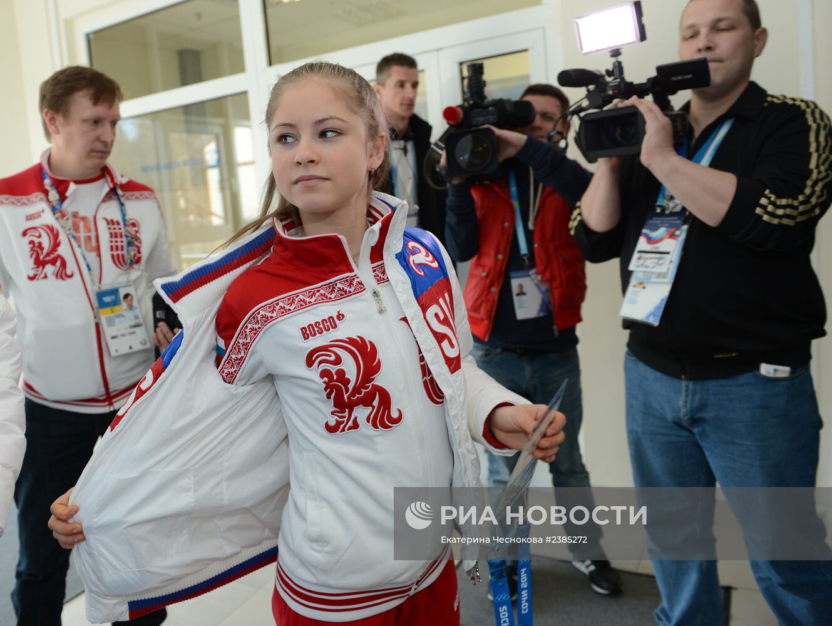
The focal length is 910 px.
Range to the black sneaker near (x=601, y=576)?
Approximately 2.93m.

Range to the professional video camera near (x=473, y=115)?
Close to 2.77m.

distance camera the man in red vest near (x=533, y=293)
That's 2.85m.

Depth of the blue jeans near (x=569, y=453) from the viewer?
The depth is 2.93m.

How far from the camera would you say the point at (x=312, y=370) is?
Estimated at 1.84m.

